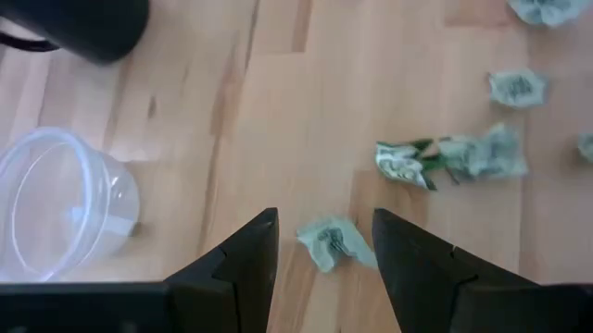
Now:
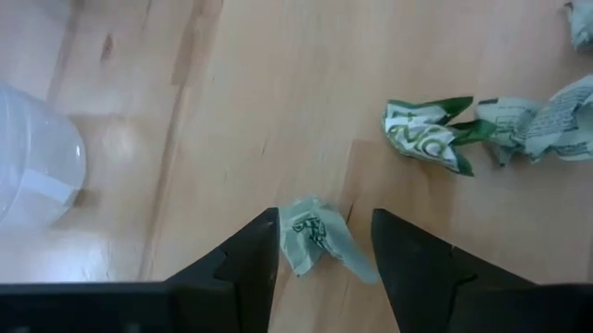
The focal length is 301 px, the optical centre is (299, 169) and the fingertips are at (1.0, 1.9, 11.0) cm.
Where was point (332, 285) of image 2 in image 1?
[349, 278]
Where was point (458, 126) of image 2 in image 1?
[426, 158]
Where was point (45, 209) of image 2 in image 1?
[112, 241]
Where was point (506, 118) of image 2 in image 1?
[457, 151]
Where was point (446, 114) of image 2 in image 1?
[416, 150]
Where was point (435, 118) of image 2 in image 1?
[409, 154]
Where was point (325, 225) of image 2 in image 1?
[341, 233]
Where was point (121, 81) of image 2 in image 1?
[166, 134]
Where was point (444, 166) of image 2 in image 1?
[418, 186]
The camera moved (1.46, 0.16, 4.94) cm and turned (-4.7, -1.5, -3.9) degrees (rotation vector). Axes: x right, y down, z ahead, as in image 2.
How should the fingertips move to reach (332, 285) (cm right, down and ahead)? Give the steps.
In image 1: (349, 278)
Lens distortion: small
Without the rotation = (349, 278) rotated by (4.7, 1.5, 3.9) degrees = (349, 255)
Parallax in y = 255 − 285 = -30 px
Pixels from centre = 255 − 169 = 86 px
Depth = (focal length × move down − pixels from centre × move ahead) ÷ parallax = (301 × 0.16 − 86 × 4.94) ÷ (-30) = (48.16 − 424.84) ÷ (-30) = -376.68 ÷ (-30) = 12.6 cm
Right of the camera = (x − centre x) × depth ÷ focal length = (332 − 299) × 12.6 ÷ 301 = 1.4 cm
Down from the camera = (y − centre y) × depth ÷ focal length = (285 − 169) × 12.6 ÷ 301 = 4.9 cm
From the fingertips = (right, down, depth) − fingertips = (1.4, 4.9, 12.6) − (1.0, 1.9, 11.0) = (0.4, 3.0, 1.6) cm
Would closing now pinch that exact spot? no
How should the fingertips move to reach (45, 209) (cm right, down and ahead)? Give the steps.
In image 1: (112, 241)
Lens distortion: small
Without the rotation = (112, 241) rotated by (4.7, 1.5, 3.9) degrees = (122, 202)
Parallax in x = 122 − 45 = 77 px
Pixels from centre = 122 − 299 = -177 px
Depth = (focal length × move right − pixels from centre × move ahead) ÷ parallax = (301 × 1.46 − (-177) × 4.94) ÷ 77 = (439.46 − (-874.38)) ÷ 77 = 1313.84 ÷ 77 = 17.1 cm
Right of the camera ≈ -14.6 cm
Down from the camera ≈ 2.3 cm
From the fingertips = (right, down, depth) − fingertips = (-14.6, 2.3, 17.1) − (1.0, 1.9, 11.0) = (-15.6, 0.4, 6.1) cm
Would closing now pinch that exact spot? no
